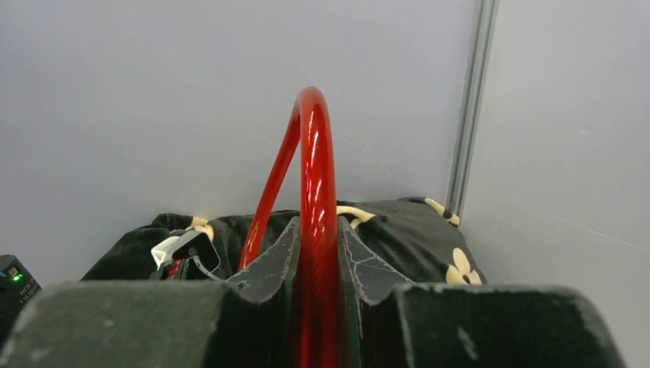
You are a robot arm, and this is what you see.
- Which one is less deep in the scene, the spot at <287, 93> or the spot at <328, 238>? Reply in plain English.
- The spot at <328, 238>.
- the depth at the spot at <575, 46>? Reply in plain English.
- I'd estimate 55.2cm.
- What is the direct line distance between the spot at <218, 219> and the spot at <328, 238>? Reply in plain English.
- I get 44.7cm.
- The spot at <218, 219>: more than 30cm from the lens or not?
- yes
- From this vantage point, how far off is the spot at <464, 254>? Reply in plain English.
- It's about 56.4cm away.
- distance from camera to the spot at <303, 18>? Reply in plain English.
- Depth: 55.0cm.
